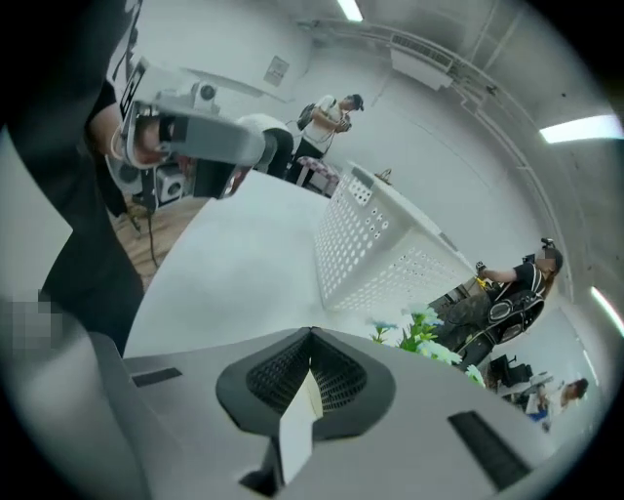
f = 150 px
Is point (234, 291) less than 10 cm out from the lens? Return a boolean.
false

Could you check if point (256, 314) is closer to the camera than 12 cm? Return a boolean.
false

Length of the straight line joining point (234, 291) and point (256, 314)?
approx. 5.5 cm

how far away is point (407, 179) from point (441, 299)
approx. 247.2 cm

Where along the depth axis is point (441, 299), counting from the camera?
approx. 238.9 cm

How far off is point (407, 179) from whoever took this picture?
approx. 219.0 cm

what depth is point (365, 249) at
approx. 18.5 cm

